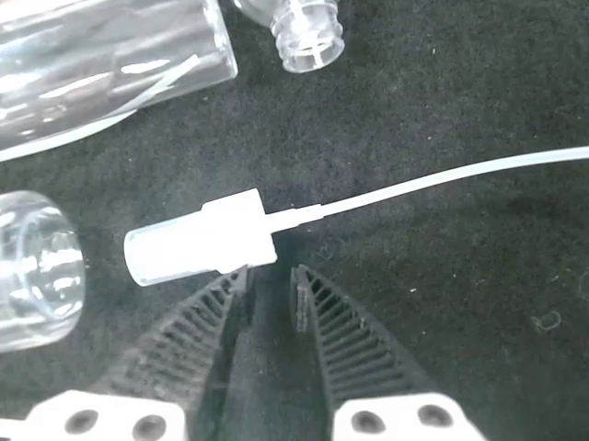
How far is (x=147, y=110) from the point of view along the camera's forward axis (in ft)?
0.470

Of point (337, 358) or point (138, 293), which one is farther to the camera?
point (138, 293)

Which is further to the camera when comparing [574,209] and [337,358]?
[574,209]

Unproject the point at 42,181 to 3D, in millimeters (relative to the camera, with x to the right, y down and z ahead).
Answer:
(-83, -11, 141)

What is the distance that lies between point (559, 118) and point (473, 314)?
7.3 cm

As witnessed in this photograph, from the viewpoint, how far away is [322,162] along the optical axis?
14.1cm

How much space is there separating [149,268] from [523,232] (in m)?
0.122

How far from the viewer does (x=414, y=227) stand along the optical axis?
14.1cm

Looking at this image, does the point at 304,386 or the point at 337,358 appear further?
the point at 304,386

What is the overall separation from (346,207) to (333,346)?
5.6 centimetres

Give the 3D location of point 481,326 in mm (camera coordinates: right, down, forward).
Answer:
(64, 37, 139)

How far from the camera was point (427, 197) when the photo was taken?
0.141 metres

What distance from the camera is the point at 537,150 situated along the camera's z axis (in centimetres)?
14.2

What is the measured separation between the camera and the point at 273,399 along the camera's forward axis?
0.449 feet

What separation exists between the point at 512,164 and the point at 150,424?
13.2cm

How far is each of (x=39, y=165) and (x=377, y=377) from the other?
127 millimetres

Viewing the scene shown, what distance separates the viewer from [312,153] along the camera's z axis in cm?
14.2

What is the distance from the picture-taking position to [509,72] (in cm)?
14.3

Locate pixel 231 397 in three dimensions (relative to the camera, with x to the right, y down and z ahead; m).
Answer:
(-0.019, 0.060, 0.137)

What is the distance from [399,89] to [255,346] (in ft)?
0.327

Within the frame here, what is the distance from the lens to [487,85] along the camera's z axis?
0.143 m
